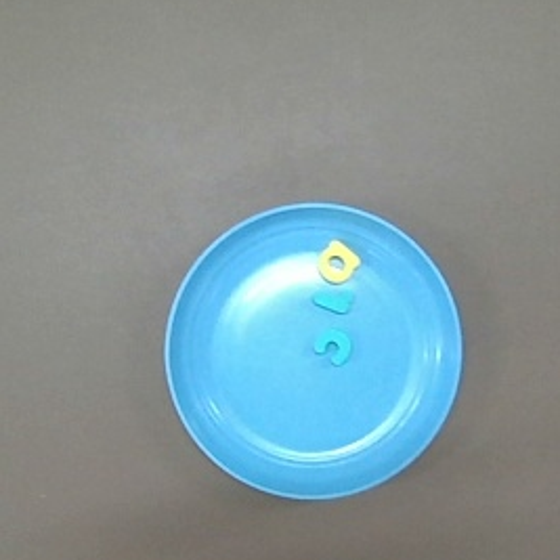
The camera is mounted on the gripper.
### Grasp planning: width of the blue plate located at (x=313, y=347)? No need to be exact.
20 centimetres.

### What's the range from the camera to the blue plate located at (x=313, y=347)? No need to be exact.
56 centimetres.

